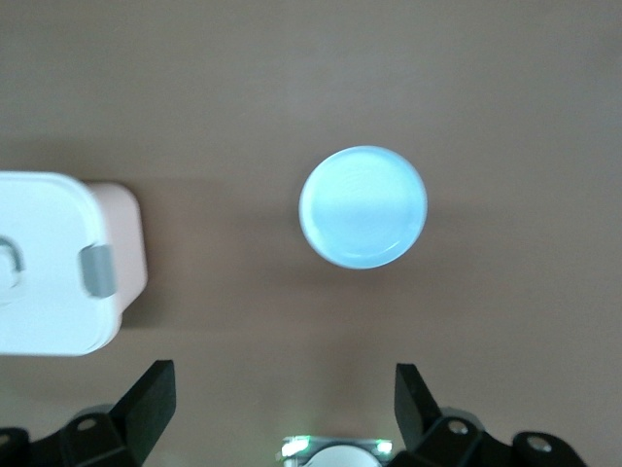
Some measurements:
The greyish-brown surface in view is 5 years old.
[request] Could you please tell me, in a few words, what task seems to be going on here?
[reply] Possibly reaching for a blue plate
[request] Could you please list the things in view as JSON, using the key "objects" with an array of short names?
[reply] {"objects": ["round light blue plate", "white container with a grey clip", "black gripper fingers", "white rounded object with green-white lights", "greyish-brown surface"]}
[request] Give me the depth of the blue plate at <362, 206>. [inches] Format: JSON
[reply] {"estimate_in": 22.5}
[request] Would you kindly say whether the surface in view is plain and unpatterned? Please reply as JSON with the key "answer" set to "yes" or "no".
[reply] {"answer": "yes"}
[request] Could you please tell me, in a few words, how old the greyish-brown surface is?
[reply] 5 years old
